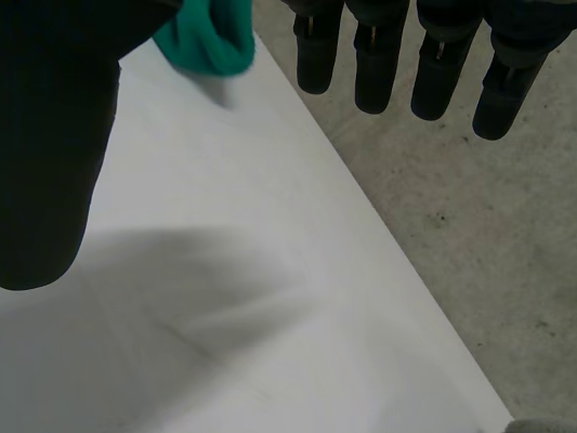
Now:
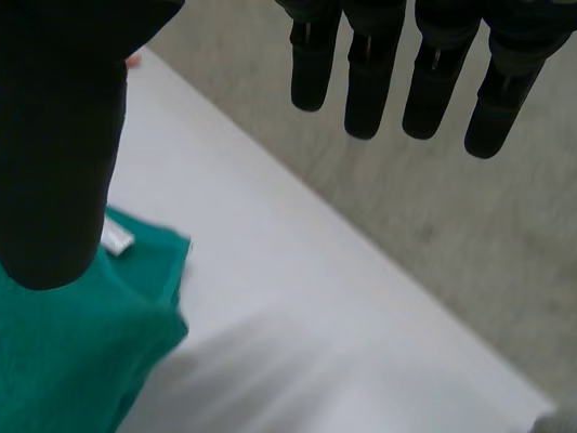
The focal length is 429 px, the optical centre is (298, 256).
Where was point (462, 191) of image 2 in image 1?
[486, 186]
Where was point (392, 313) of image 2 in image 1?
[390, 286]
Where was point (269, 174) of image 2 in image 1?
[295, 116]
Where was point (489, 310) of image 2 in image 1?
[479, 312]
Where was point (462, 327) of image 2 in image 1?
[448, 322]
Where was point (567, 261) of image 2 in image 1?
[570, 281]
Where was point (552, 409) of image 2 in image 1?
[513, 422]
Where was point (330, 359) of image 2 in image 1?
[329, 307]
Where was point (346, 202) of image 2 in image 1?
[364, 169]
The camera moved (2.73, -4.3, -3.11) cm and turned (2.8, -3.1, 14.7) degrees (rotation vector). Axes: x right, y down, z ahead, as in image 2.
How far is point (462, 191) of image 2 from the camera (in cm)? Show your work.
In image 1: (486, 186)
Lens distortion: small
With the camera's turn undone = (486, 186) rotated by (-2.8, 3.1, -14.7) degrees = (490, 157)
Parallax in y = 157 - 191 = -34 px
Pixels from centre = 157 - 256 = -99 px
Depth = (focal length · move down - pixels from centre · move ahead) / parallax = (429 · (-4.3) - (-99) · (-3.11)) / (-34) = (-1844.7 - 307.89) / (-34) = -2152.59 / (-34) = 63.3 cm
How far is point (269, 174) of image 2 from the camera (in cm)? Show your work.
In image 1: (295, 116)
Lens distortion: small
With the camera's turn undone = (295, 116) rotated by (-2.8, 3.1, -14.7) degrees = (286, 141)
Parallax in y = 141 - 174 = -33 px
Pixels from centre = 141 - 256 = -115 px
Depth = (focal length · move down - pixels from centre · move ahead) / parallax = (429 · (-4.3) - (-115) · (-3.11)) / (-33) = (-1844.7 - 357.65) / (-33) = -2202.35 / (-33) = 66.7 cm
